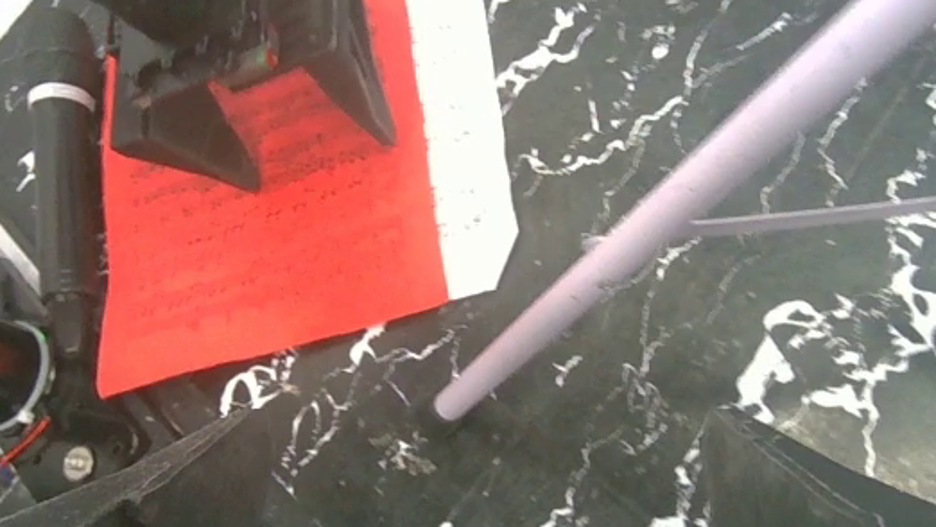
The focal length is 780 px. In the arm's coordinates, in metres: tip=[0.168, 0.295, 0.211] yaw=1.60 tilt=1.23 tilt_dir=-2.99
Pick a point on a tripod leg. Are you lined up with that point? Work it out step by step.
Tripod leg: at (739, 156)
Going straight down, the gripper lands at: (636, 511)
Offset right in the picture ≈ 0.058 m
Offset up in the picture ≈ 0.061 m
Picture right, in the arm's axes = (cos(yaw), sin(yaw)) = (cos(1.60), sin(1.60)) = (-0.029, 1.000)
Picture up, in the arm's axes = (-sin(yaw), cos(yaw)) = (-1.000, -0.029)
Move = offset right × picture right + offset up × picture up = 0.058 × (-0.029, 1.000) + 0.061 × (-1.000, -0.029) = (-0.063, 0.056) m
New position = tip + move = (0.168, 0.295) + (-0.063, 0.056) = (0.105, 0.351) m
Distance to move = √((-0.063)² + 0.056²) = 0.084 m
Lined up (within 0.02 m)? 0.084 ≥ 0.02, so no
